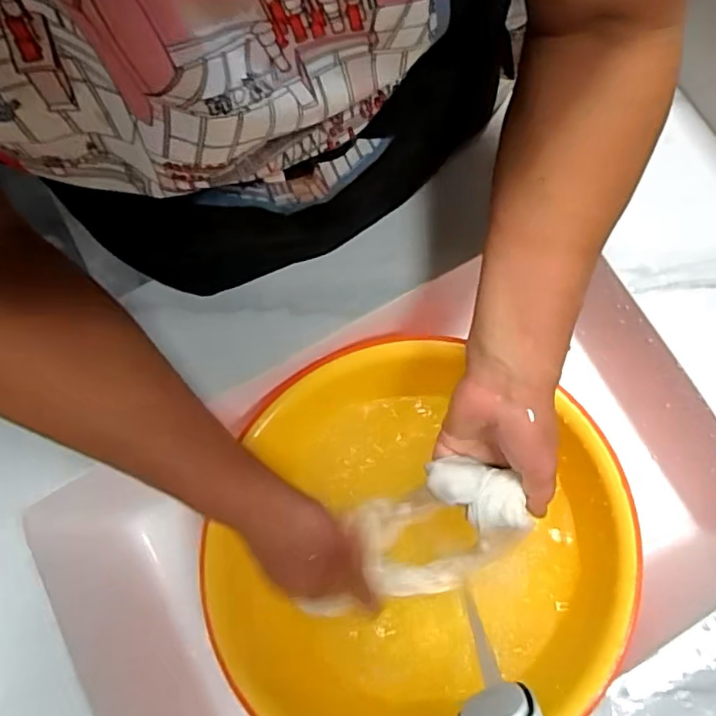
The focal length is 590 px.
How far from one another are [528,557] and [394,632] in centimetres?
13.6

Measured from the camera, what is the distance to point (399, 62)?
0.864 feet

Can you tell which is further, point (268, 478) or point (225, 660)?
point (225, 660)

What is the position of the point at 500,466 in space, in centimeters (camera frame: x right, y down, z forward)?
(10.9, 8.1, 42.4)

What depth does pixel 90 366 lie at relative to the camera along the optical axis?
1.158 feet

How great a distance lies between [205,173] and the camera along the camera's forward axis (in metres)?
0.271

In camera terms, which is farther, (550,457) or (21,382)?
(550,457)

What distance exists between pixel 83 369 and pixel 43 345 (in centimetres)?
2.2

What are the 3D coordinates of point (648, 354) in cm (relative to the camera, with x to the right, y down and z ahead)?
(24.8, -0.2, 46.7)

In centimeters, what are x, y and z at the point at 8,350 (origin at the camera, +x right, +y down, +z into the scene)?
(-17.1, -0.3, 32.8)

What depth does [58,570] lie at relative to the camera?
48.7 centimetres

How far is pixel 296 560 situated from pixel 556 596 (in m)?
0.237

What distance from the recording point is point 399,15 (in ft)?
0.771

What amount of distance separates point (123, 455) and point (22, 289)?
0.339 feet

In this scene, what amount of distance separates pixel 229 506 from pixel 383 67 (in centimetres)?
26.1

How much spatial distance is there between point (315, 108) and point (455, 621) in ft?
1.401

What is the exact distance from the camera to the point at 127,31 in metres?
0.197

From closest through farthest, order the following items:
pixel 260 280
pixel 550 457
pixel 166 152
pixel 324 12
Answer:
1. pixel 324 12
2. pixel 166 152
3. pixel 550 457
4. pixel 260 280

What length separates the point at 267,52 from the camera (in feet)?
0.784

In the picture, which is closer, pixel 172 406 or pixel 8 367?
pixel 8 367

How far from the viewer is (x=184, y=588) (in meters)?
0.569

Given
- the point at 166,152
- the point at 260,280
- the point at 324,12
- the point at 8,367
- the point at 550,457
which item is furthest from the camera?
the point at 260,280

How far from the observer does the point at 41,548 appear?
0.490 meters
